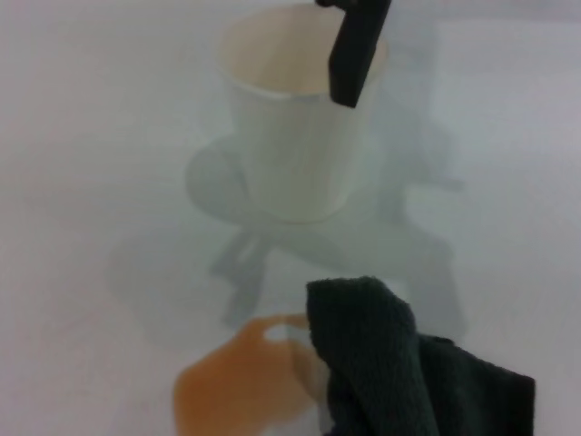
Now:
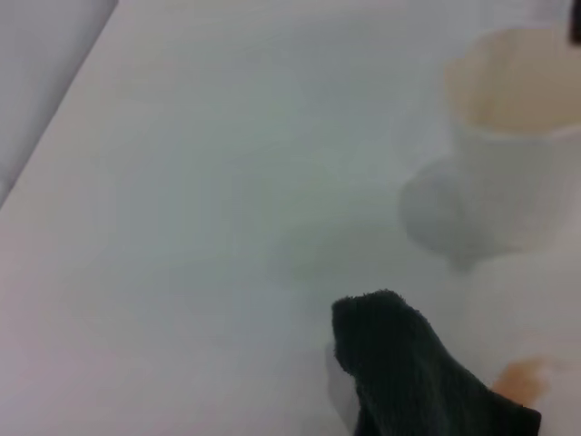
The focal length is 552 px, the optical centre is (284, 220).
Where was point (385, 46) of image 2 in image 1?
[216, 21]
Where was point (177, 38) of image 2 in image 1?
out of view
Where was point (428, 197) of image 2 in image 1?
[219, 163]
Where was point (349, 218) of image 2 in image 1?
[136, 171]
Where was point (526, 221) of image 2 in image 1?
[292, 189]
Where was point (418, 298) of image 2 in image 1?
[183, 254]
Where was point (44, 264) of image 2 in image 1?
out of view
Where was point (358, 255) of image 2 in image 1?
[135, 208]
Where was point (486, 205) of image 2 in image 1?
[259, 169]
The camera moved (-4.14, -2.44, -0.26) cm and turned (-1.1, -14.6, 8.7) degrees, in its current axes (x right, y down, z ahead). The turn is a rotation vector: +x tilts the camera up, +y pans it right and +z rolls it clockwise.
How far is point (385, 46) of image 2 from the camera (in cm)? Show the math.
In image 1: (216, 21)
Lens distortion: small
Corrected for the turn = (216, 21) rotated by (1.1, 14.6, -8.7) degrees = (327, 12)
Parallax in x = 327 - 385 = -58 px
Pixels from centre = 327 - 284 = 43 px
Depth = (focal length * move right - pixels from centre * move ahead) / parallax = (552 * (-4.14) - 43 * (-0.26)) / (-58) = (-2285.28 - (-11.18)) / (-58) = -2274.1 / (-58) = 39.2 cm
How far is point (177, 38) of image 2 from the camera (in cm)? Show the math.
In image 1: out of view, so can't triangulate
Depth ≈ 49.6 cm
